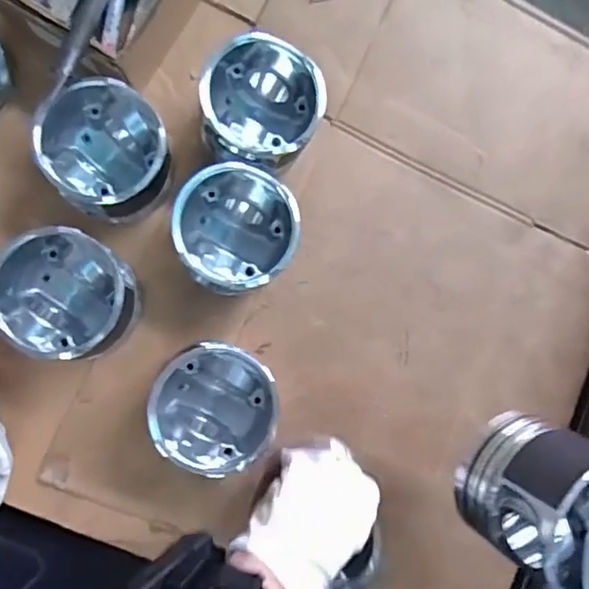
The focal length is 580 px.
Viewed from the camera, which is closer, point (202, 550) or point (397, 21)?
point (202, 550)

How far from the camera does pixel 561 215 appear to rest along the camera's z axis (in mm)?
676

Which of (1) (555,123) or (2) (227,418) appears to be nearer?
(2) (227,418)

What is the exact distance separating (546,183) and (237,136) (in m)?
0.38

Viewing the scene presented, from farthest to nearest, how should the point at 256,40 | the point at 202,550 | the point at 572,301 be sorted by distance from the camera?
the point at 572,301, the point at 256,40, the point at 202,550

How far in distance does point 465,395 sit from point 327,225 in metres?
0.24

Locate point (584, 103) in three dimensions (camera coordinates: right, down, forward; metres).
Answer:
(0.341, -0.225, 0.676)

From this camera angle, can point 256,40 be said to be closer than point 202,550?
No

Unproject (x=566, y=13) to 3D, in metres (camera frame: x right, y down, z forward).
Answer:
(0.507, -0.523, 1.071)

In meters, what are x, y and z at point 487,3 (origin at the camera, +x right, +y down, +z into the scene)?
(0.223, -0.335, 0.664)

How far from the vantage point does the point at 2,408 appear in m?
0.57

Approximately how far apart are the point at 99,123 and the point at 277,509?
1.285ft

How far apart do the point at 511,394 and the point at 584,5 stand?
85.0cm

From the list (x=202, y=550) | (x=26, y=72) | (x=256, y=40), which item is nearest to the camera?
(x=202, y=550)

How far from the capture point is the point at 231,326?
0.61 m

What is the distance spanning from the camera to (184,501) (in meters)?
0.59

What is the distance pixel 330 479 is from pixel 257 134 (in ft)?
1.03

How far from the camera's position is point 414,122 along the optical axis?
662 mm

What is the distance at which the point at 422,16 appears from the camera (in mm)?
658

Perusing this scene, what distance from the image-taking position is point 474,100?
0.67 metres

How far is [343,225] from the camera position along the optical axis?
2.052 ft

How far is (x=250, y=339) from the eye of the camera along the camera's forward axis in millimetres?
609

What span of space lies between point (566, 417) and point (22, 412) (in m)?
0.59
